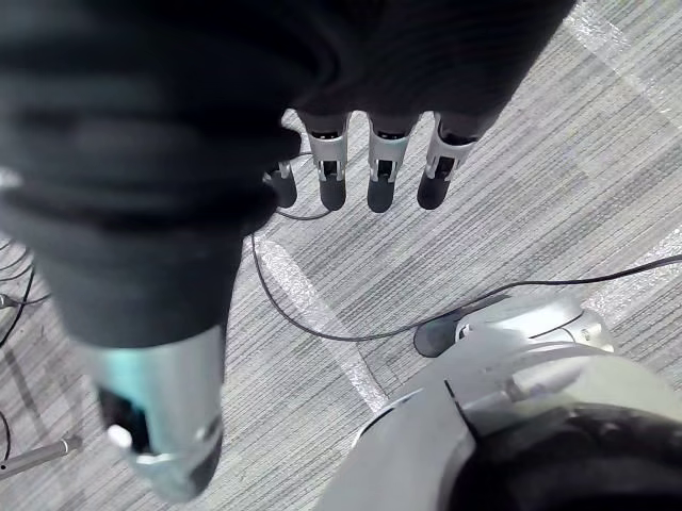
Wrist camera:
Operator: Where along the depth axis is point (x=289, y=363), counting from the camera? Roughly is fine. Tell me briefly.
Robot: Roughly 26 inches from the viewpoint.
Operator: Where along the depth axis is point (x=256, y=461), counting from the camera? Roughly is fine. Tell me briefly.
Robot: Roughly 26 inches from the viewpoint.
Operator: Where along the depth axis is point (x=548, y=96), counting from the camera? Roughly is fine. Tell me briefly.
Robot: Roughly 22 inches from the viewpoint.
Operator: Where along the depth axis is point (x=358, y=399), counting from the camera? Roughly is fine. Tell me briefly.
Robot: Roughly 24 inches from the viewpoint.
Operator: Where along the depth axis is point (x=532, y=216), counting from the camera? Roughly is fine. Tell me briefly.
Robot: Roughly 22 inches from the viewpoint.
Operator: Where along the depth axis is point (x=477, y=194), counting from the camera? Roughly is fine. Tell me briefly.
Robot: Roughly 23 inches from the viewpoint.
Operator: Depth to point (x=615, y=423), please. Roughly is fine. Answer in a sentence.
Robot: It's 4 inches away.
Operator: How far would I have to move to get from point (x=615, y=423) to point (x=289, y=363) in a straight line? Roughly is fine. Tell me briefly.
Robot: Approximately 24 inches.
